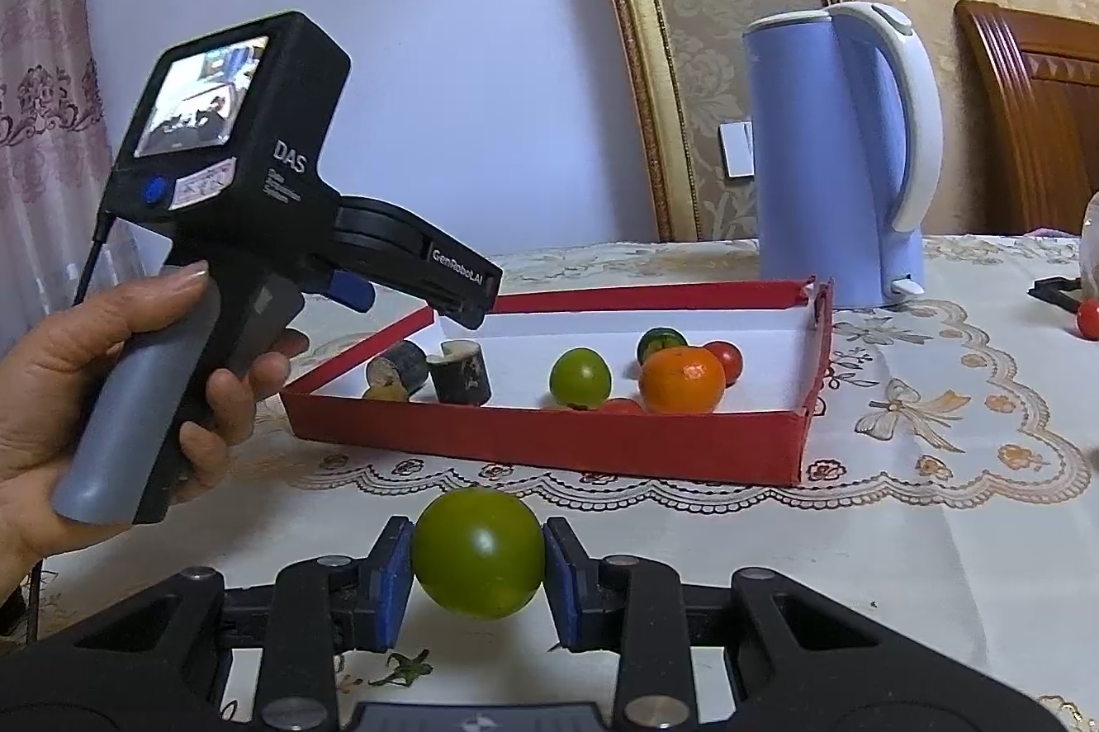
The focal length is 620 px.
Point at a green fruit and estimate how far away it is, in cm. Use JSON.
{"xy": [476, 543], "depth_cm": 12.8}
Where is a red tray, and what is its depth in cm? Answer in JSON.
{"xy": [779, 323], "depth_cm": 38.0}
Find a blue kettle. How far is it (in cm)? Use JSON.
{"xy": [844, 89], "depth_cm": 35.5}
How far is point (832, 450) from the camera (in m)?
0.247
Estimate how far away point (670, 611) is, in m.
0.079
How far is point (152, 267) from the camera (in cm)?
140.3
